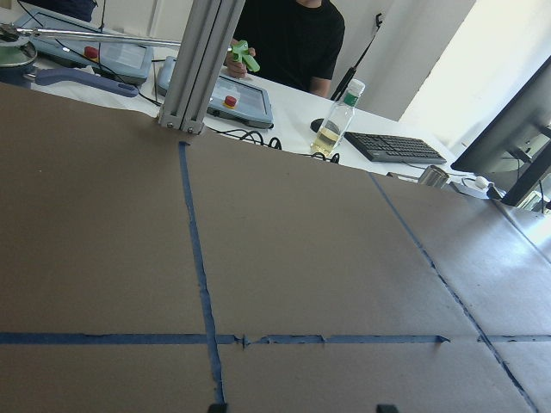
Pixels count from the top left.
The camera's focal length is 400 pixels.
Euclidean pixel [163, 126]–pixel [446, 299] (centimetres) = 50.2
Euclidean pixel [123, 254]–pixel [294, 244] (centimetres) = 22.4
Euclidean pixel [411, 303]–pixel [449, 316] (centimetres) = 6.3
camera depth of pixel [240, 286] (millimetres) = 442
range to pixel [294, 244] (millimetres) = 541
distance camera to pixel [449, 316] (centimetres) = 55.9
